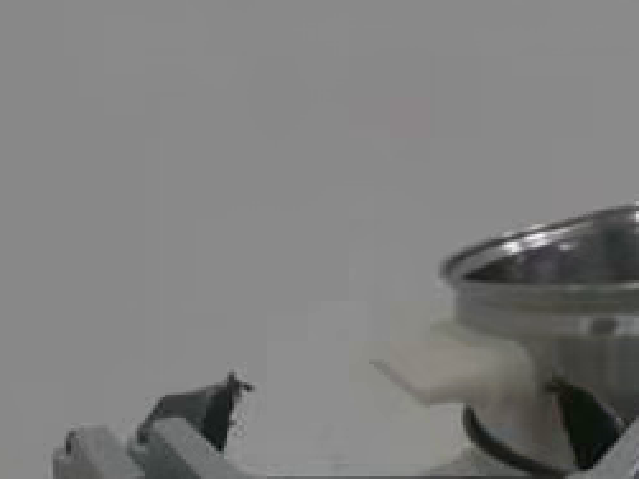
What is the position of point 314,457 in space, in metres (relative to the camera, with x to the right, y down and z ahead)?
(-0.003, 0.178, 0.699)

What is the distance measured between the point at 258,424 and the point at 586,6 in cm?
44.7

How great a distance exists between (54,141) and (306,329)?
24.6 cm

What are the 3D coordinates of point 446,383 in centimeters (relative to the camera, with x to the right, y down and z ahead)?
(4.8, 5.4, 31.6)

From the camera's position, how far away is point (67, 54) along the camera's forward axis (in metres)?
0.64

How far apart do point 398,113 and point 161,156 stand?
0.635 feet

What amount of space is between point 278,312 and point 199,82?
19.2 centimetres

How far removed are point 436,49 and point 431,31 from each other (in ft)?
0.05

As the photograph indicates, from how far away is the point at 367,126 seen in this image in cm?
68.3

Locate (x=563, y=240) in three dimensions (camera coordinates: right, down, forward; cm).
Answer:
(13.7, 0.0, 46.7)

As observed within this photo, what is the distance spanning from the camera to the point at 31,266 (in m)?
0.65

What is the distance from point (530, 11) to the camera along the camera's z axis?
699 millimetres

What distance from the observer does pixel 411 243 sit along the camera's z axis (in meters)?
0.70

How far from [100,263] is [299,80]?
0.695 ft

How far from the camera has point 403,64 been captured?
684mm

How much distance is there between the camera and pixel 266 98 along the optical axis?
0.67 m

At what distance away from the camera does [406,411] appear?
0.71 metres

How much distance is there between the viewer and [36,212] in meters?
0.65
